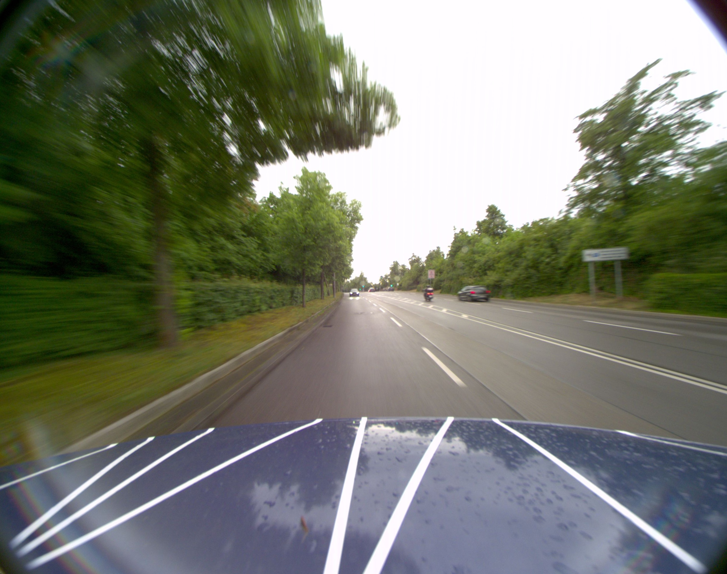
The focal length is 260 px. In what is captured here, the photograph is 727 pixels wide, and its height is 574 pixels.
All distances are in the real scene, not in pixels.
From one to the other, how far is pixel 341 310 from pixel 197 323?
12747 mm

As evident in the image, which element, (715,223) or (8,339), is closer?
(8,339)

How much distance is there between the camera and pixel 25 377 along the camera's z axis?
10.3 feet

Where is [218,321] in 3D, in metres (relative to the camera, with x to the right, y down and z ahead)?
(-4.00, 0.87, 6.96)

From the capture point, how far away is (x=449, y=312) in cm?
1499

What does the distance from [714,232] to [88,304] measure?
20.1 metres

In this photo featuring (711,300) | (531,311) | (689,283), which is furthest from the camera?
(531,311)

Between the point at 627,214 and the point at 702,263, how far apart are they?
6534 millimetres

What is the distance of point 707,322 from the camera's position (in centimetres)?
860

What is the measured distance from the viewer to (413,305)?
2086cm

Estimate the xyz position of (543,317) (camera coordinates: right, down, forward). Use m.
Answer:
(8.34, 1.29, 11.92)

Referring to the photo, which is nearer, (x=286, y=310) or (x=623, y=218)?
(x=286, y=310)

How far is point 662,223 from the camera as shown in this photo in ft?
36.1

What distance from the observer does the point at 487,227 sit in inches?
2234

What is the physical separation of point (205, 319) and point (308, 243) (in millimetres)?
7485

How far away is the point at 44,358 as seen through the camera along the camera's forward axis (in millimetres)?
3165

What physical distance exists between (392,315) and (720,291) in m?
12.2

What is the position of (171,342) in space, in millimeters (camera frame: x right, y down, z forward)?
(-3453, 932, 4554)

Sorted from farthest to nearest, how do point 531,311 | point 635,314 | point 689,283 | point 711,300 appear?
point 531,311 → point 635,314 → point 689,283 → point 711,300

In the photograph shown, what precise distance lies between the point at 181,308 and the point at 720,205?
18090 mm

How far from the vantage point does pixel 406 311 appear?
16573 millimetres

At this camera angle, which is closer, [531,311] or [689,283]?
[689,283]

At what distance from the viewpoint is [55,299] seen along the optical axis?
327 centimetres
